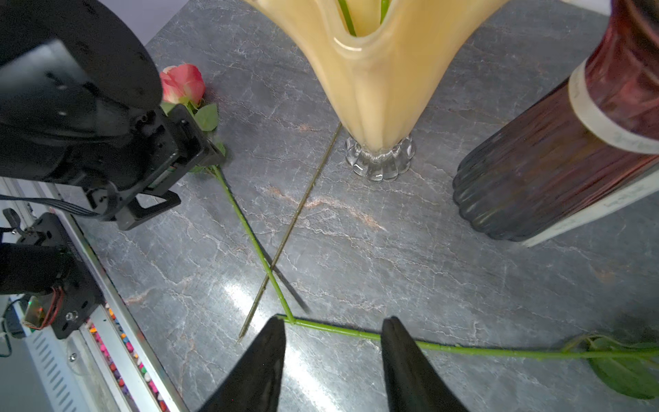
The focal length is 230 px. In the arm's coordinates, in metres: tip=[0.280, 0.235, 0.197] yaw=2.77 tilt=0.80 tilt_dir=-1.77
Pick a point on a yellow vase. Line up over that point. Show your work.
Yellow vase: at (377, 71)
Where the gripper would land: (358, 300)
Gap right in the picture: about 0.024 m
Gap up in the picture: about 0.114 m
Picture right, in the arm's axes = (cos(yaw), sin(yaw)) = (cos(2.77), sin(2.77)) = (-0.932, 0.363)
Picture up, in the arm's axes = (-sin(yaw), cos(yaw)) = (-0.363, -0.932)
Move = gap right * picture right + gap up * picture up = 0.024 * (-0.932, 0.363) + 0.114 * (-0.363, -0.932) = (-0.064, -0.098) m
Target = tip + move = (0.280, 0.235) + (-0.064, -0.098) = (0.216, 0.137) m
Distance to move = sqrt((-0.064)^2 + (-0.098)^2) = 0.117 m
Lined up already (within 0.02 m)? 0.117 >= 0.02, so no
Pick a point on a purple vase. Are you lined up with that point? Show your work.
Purple vase: at (542, 171)
Where the gripper would land: (358, 300)
Gap right in the picture: about 0.137 m
Gap up in the picture: about 0.088 m
Picture right, in the arm's axes = (cos(yaw), sin(yaw)) = (cos(2.77), sin(2.77)) = (-0.932, 0.363)
Picture up, in the arm's axes = (-sin(yaw), cos(yaw)) = (-0.363, -0.932)
Move = gap right * picture right + gap up * picture up = 0.137 * (-0.932, 0.363) + 0.088 * (-0.363, -0.932) = (-0.160, -0.032) m
Target = tip + move = (0.280, 0.235) + (-0.160, -0.032) = (0.120, 0.203) m
Distance to move = sqrt((-0.160)^2 + (-0.032)^2) = 0.163 m
Lined up (within 0.02 m)? 0.163 >= 0.02, so no
